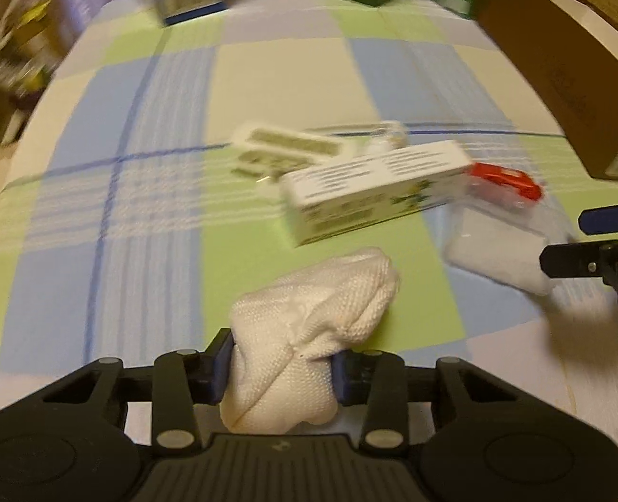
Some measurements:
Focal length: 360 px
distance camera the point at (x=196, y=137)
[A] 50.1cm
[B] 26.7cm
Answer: B
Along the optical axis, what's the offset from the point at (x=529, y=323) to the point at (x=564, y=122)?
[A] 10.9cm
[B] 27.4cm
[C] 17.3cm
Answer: A
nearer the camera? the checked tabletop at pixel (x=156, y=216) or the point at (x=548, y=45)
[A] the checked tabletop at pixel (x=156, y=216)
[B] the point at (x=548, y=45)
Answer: A
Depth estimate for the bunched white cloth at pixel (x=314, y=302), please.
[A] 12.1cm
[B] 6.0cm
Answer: A
